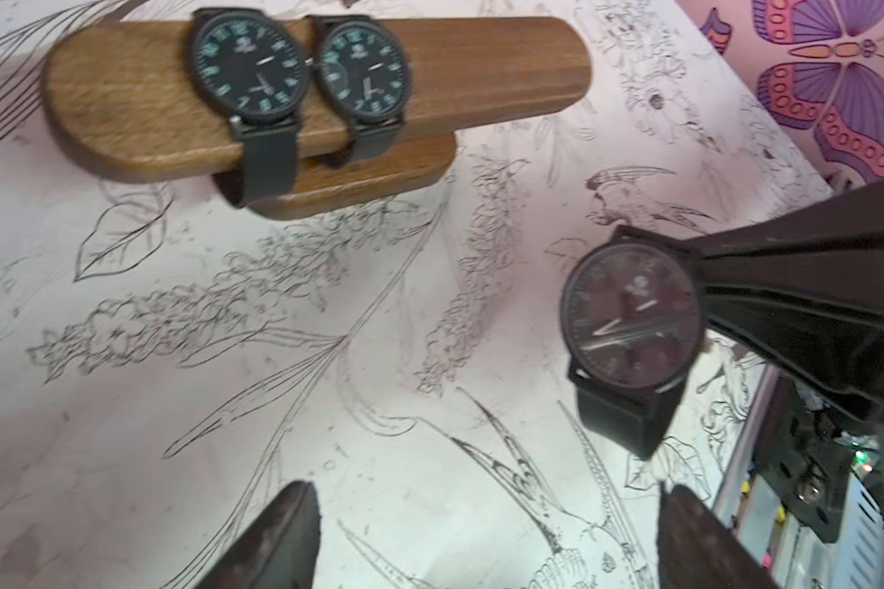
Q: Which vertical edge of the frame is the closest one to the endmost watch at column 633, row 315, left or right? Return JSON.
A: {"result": "right"}
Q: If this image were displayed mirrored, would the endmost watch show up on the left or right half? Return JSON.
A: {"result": "left"}
